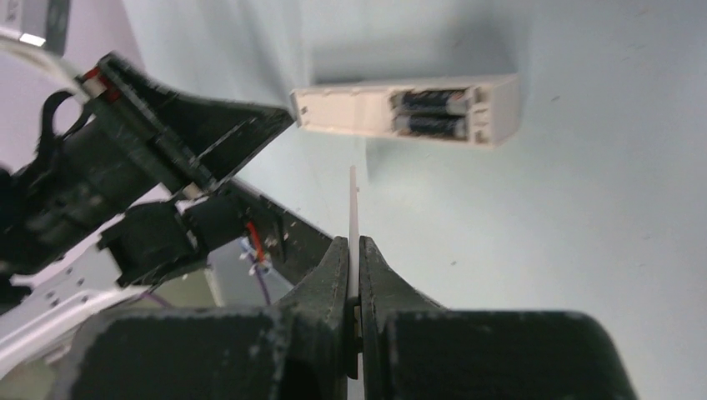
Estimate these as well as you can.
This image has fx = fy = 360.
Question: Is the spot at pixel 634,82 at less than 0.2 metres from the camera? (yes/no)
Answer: Yes.

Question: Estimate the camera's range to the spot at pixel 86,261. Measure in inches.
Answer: About 14.3 inches.

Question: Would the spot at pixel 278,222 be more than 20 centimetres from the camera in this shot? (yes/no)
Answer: Yes.

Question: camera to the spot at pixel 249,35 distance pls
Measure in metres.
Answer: About 0.298 metres.

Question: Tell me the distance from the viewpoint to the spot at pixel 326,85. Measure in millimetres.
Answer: About 254 millimetres.

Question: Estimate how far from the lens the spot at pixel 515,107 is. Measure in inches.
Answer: About 6.3 inches.

